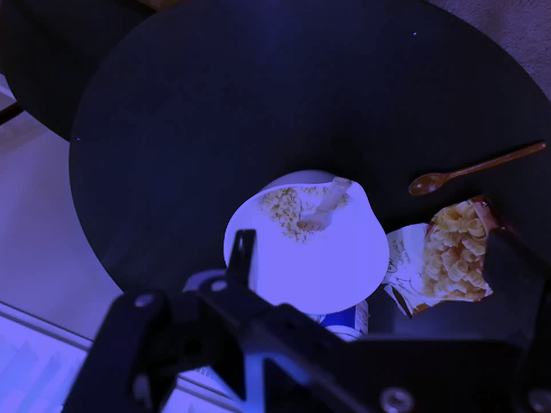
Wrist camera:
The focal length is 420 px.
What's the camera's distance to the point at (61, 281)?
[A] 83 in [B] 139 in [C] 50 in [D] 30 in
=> C
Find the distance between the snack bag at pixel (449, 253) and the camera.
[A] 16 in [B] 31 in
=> B
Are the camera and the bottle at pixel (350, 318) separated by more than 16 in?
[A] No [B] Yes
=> B
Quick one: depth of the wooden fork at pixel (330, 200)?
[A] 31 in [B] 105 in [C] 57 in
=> A
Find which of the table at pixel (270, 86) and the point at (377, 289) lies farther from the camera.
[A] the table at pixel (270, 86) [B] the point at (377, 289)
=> B
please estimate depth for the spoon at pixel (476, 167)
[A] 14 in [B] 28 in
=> B
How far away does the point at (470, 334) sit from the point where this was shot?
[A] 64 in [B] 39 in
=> B
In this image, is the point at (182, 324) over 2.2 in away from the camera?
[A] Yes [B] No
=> A
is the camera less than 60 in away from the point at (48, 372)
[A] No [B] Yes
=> B
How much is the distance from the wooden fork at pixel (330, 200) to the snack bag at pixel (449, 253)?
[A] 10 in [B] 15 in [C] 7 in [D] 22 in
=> A
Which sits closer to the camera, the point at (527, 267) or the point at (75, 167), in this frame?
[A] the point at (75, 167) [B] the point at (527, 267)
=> B
